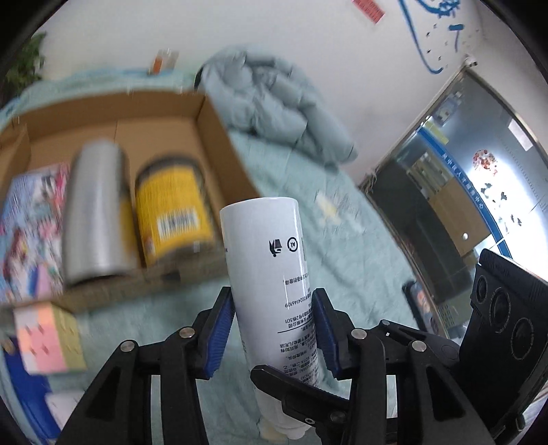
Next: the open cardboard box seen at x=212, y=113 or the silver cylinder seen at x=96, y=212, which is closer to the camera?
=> The silver cylinder
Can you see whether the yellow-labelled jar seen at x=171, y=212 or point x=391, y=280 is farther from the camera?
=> Point x=391, y=280
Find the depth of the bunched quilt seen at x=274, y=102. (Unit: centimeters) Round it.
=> 50 centimeters
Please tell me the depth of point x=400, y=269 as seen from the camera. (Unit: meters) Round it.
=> 0.52 meters
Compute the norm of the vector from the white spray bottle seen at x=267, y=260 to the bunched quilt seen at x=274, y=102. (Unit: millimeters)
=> 552 millimeters
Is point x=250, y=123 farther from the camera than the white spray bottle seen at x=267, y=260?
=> Yes
